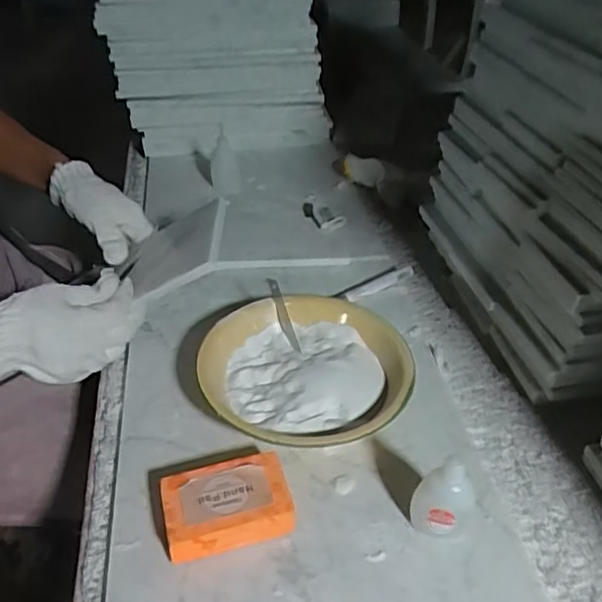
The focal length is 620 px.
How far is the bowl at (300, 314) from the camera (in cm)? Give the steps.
Edge pixels: (196, 370), (415, 370)
Real size ≈ 19.9 cm
Size in the image = 415 - 196 = 219 px
Distance = focal length · real size / size in the image = 620 · 19.9 / 219 = 56.3 cm
